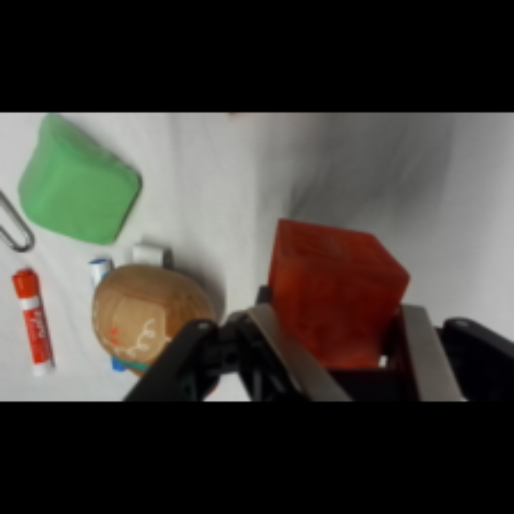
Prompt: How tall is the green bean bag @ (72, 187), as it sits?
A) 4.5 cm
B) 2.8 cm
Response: A

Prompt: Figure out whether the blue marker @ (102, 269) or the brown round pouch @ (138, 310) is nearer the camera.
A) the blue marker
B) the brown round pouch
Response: B

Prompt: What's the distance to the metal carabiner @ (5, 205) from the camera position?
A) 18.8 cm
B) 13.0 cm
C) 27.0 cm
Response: C

